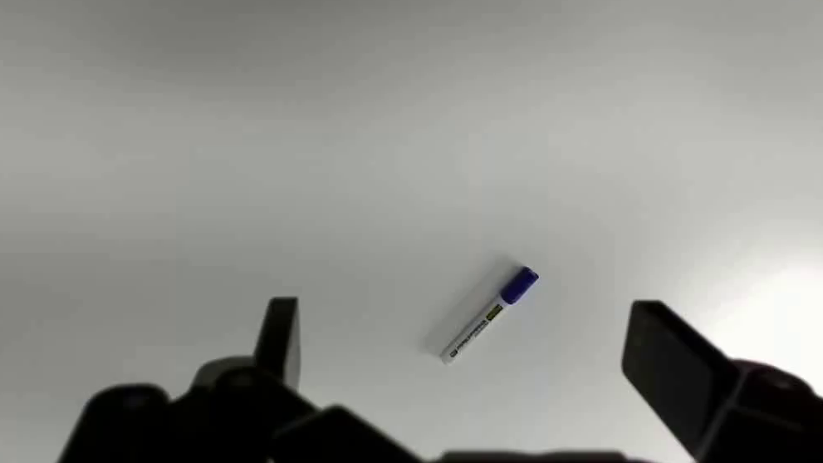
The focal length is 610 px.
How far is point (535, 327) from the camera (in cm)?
63.5
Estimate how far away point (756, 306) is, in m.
0.662
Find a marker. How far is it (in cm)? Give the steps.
Location: (516, 286)
Endpoints: (444, 362), (532, 270)
Size in the image = √((532 - 444)² + (362 - 270)²) = 127 px
Physical size ≈ 13.1 cm
Depth = focal length · physical size / size in the image = 610 · 13.1 / 127 = 62.9 cm
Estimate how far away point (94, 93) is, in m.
0.457
